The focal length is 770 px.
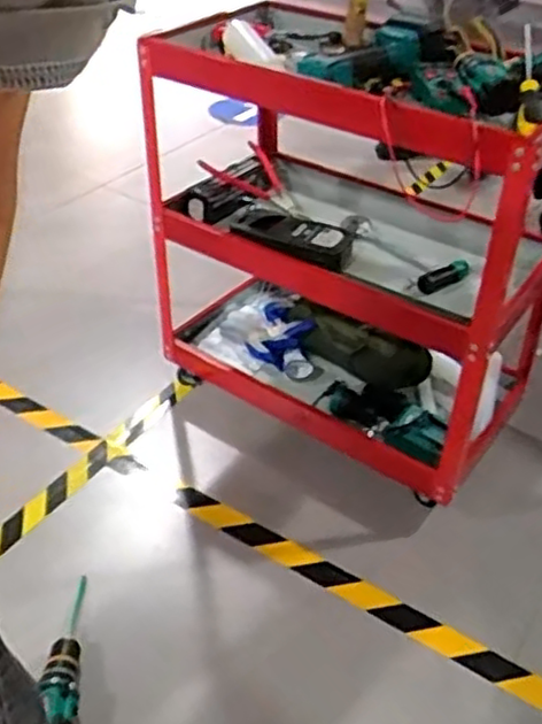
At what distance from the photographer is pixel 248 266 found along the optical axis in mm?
1335

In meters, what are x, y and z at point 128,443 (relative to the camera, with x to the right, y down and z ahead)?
(-0.287, 0.161, 1.590)

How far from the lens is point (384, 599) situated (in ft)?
4.028

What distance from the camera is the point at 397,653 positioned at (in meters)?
1.157

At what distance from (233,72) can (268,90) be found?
80 millimetres

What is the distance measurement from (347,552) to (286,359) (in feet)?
1.307

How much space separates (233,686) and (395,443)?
0.465 metres

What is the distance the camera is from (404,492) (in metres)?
1.327

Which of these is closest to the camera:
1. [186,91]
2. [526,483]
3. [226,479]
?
[526,483]

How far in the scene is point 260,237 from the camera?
1.345m

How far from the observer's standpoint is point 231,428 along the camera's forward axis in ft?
4.915

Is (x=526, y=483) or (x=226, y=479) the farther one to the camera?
(x=226, y=479)

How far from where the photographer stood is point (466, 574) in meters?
1.324

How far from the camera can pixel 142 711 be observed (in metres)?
1.096

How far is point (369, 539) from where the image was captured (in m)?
1.341

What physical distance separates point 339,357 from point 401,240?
29.0cm

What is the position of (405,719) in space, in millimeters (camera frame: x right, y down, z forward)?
(187, 491, 1099)

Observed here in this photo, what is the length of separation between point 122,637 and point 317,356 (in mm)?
655

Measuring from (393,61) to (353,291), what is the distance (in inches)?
14.69

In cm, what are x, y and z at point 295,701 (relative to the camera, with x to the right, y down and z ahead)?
(3.6, 46.9, 111.4)

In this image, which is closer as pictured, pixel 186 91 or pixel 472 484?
pixel 472 484

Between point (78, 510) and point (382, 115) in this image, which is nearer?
point (382, 115)

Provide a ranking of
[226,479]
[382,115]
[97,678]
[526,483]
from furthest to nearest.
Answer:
[226,479]
[526,483]
[97,678]
[382,115]
